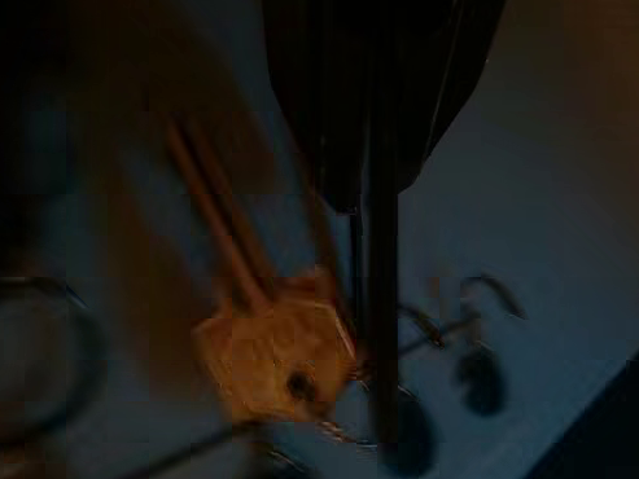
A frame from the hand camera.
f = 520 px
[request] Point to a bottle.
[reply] I can't tell, because I don't see any bottle.
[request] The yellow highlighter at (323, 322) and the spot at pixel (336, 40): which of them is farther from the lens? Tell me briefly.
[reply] I don't see the yellow highlighter anywhere in the frame.
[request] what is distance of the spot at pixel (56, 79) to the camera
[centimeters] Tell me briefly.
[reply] Looks like 9.6 centimetres.
